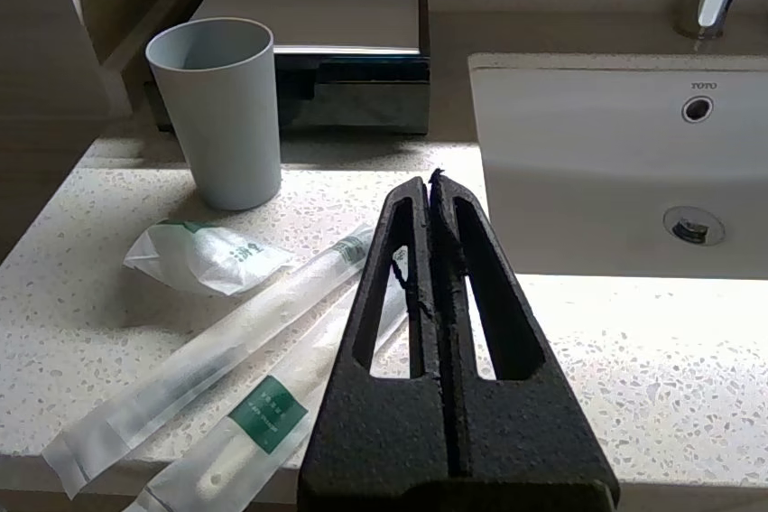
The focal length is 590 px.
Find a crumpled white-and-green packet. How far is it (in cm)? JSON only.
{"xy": [208, 255], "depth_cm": 33.4}
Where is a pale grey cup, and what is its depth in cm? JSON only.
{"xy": [220, 111], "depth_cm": 35.0}
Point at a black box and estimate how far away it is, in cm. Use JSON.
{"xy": [335, 39], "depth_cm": 45.6}
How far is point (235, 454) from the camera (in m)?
0.270
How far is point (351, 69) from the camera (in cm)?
43.3
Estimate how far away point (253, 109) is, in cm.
36.1
